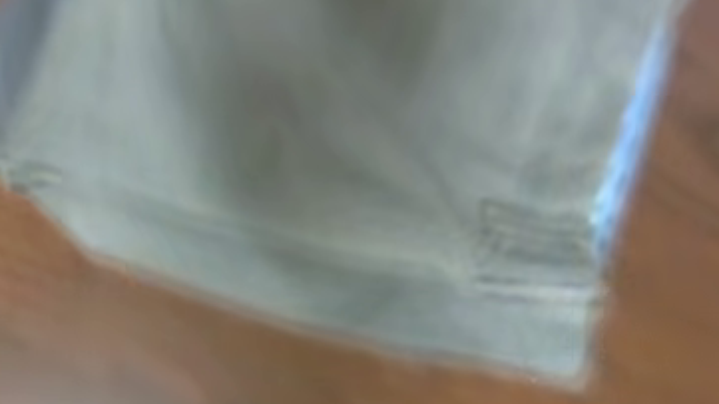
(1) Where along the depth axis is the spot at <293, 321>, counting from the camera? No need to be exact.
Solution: 324 mm.
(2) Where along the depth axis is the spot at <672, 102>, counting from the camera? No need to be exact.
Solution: 410 mm.
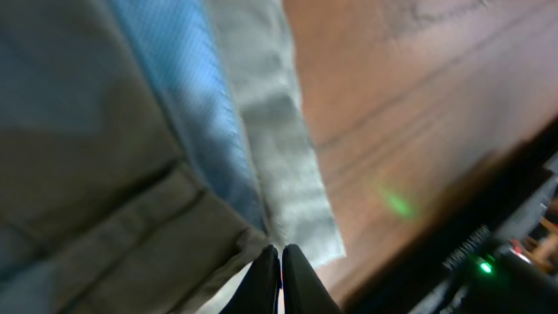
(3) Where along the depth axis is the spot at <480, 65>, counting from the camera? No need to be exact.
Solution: 148 mm.
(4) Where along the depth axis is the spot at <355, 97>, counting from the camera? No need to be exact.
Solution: 112 mm.
